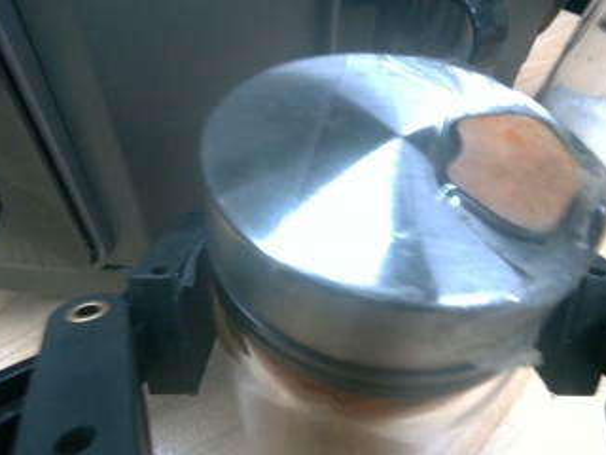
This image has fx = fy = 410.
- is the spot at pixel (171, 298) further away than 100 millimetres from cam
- No.
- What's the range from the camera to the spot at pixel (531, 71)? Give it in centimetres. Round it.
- 33 centimetres.
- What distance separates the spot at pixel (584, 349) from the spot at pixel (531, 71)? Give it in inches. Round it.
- 13 inches.
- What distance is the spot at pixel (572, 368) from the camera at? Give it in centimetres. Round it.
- 8 centimetres.
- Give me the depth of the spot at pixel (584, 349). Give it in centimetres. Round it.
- 8 centimetres.
